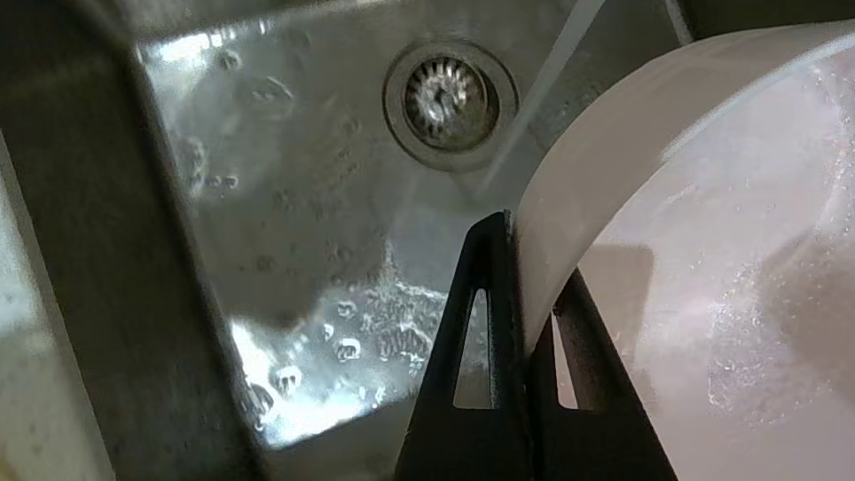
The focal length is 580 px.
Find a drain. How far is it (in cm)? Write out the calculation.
Pixel: (449, 88)
Edge pixels: (417, 159), (475, 46)
Size in pixels = sqrt((475 - 417)^2 + (159 - 46)^2) = 127 px
Physical size ≈ 11.5 cm
Depth = focal length * physical size / size in pixels = 580 * 11.5 / 127 = 52.5 cm
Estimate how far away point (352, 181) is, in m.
0.476
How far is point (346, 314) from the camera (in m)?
0.461
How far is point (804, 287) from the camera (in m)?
0.169
